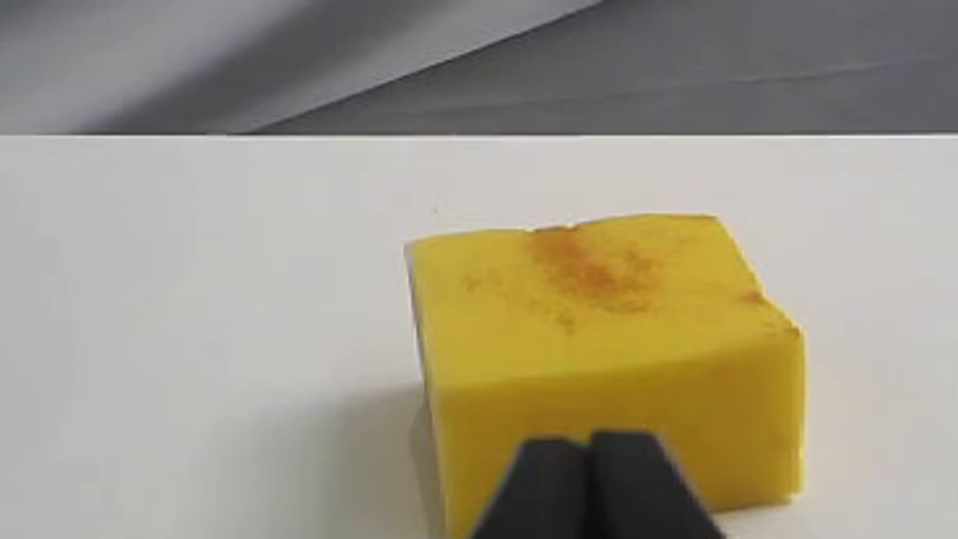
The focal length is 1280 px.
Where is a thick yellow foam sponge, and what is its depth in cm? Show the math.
Location: (613, 324)
Endpoints: (429, 390), (804, 347)
Apparent size = √((804 - 429)² + (390 - 347)²) = 377 px
True size ≈ 10.9 cm
Distance from the camera = focal length × true size / apparent size = 1280 × 10.9 / 377 = 37.0 cm
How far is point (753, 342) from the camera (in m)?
0.368
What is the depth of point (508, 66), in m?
1.072
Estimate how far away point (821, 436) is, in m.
0.427
